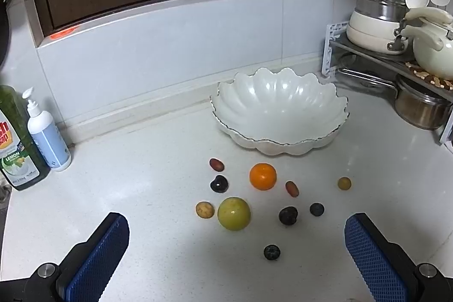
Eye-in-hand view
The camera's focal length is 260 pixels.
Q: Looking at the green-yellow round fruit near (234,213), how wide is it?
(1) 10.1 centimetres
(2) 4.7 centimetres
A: 2
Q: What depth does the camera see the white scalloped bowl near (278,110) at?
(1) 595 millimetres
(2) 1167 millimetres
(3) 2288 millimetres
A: 1
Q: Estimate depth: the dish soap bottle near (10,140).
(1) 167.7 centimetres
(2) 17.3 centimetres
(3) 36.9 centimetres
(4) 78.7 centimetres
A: 3
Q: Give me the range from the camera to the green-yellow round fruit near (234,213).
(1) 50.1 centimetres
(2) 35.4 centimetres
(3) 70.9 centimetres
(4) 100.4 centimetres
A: 2
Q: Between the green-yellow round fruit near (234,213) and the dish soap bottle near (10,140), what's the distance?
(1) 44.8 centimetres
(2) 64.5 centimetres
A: 1
